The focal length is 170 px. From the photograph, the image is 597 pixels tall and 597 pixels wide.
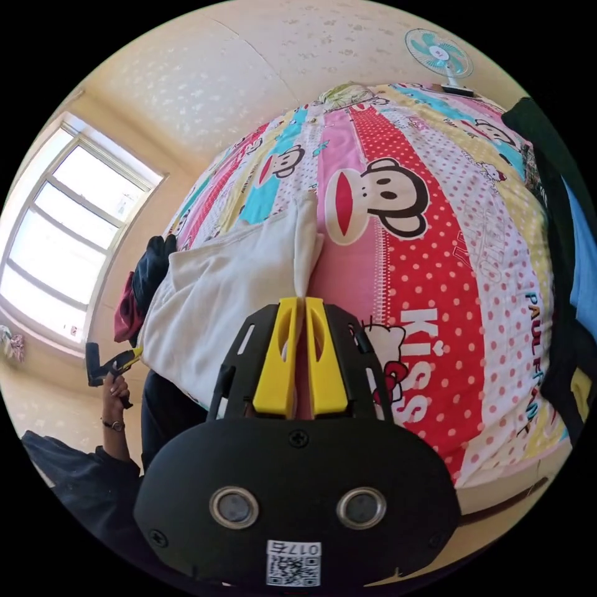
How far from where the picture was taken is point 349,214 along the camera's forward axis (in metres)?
0.24

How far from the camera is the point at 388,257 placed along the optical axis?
19.0cm

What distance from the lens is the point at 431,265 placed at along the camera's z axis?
0.16 metres

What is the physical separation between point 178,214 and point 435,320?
1333mm

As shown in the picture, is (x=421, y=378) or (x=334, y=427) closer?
(x=334, y=427)

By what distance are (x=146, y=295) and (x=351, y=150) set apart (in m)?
0.82

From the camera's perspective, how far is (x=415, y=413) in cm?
11.8

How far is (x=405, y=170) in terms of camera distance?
0.717ft

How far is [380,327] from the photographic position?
6.53 inches

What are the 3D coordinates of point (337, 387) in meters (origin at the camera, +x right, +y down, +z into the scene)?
(0.016, 0.034, 0.066)

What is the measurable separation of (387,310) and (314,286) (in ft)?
0.31

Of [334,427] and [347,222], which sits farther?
[347,222]

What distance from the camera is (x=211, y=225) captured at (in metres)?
0.50

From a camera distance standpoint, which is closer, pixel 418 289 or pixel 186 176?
pixel 418 289

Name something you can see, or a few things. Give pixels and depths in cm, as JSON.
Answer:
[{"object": "bed", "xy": [448, 262], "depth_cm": 15.3}]

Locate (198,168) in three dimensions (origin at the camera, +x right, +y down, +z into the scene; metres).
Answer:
(-1.018, -1.371, 1.285)

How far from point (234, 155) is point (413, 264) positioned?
1209 mm

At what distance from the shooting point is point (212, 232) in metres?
0.47
